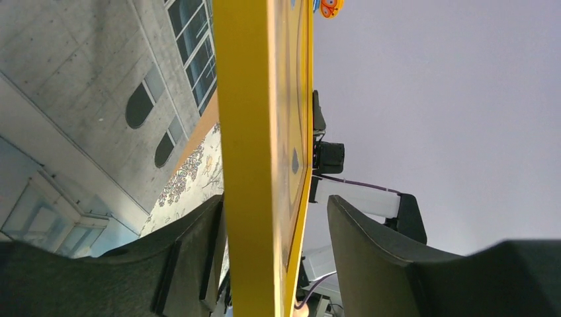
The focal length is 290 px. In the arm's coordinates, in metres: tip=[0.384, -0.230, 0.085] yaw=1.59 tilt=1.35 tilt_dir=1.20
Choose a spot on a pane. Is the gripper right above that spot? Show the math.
Pane: pixel (155, 82)
Spot straight below the gripper: (154, 167)
Error right in the image: about 0.035 m
Error up in the image: about 0.030 m
Image right, in the arm's axes = (cos(yaw), sin(yaw)) = (cos(1.59), sin(1.59)) = (-0.019, 1.000)
Image up, in the arm's axes = (-sin(yaw), cos(yaw)) = (-1.000, -0.019)
Move = error right * image right + error up * image up = 0.035 * (-0.019, 1.000) + 0.030 * (-1.000, -0.019) = (-0.031, 0.034) m
New position = tip + move = (0.384, -0.230) + (-0.031, 0.034) = (0.353, -0.196) m
Distance to move = sqrt((-0.031)^2 + 0.034^2) = 0.046 m
Lined up (within 0.02 m)? 0.046 >= 0.02, so no
